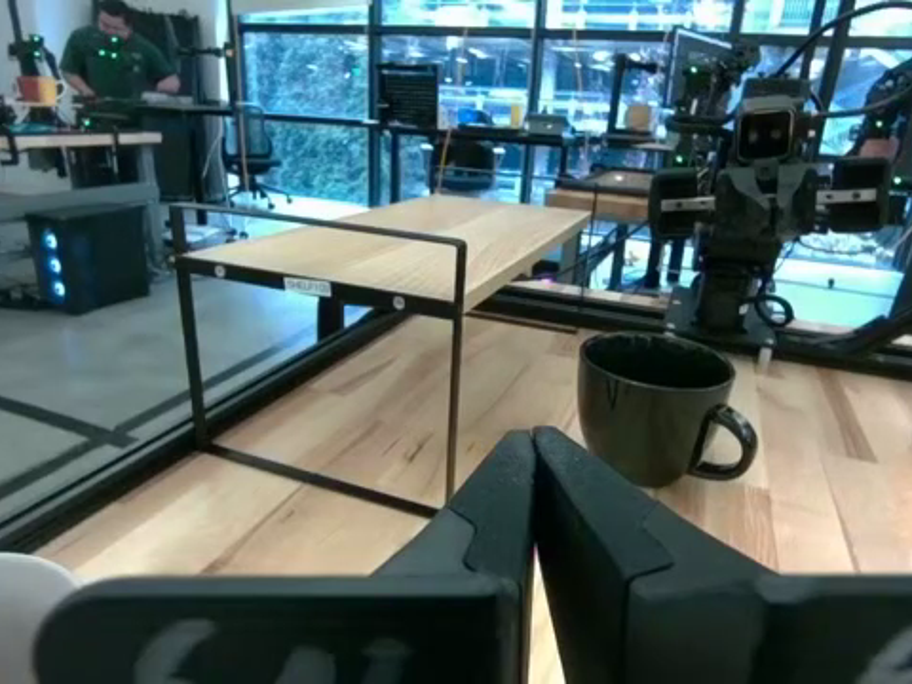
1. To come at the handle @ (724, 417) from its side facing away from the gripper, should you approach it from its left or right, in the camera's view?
Right.
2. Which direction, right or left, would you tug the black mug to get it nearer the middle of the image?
Left.
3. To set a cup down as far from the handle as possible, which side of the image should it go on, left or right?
Left.
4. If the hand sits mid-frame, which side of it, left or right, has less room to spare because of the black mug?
Right.
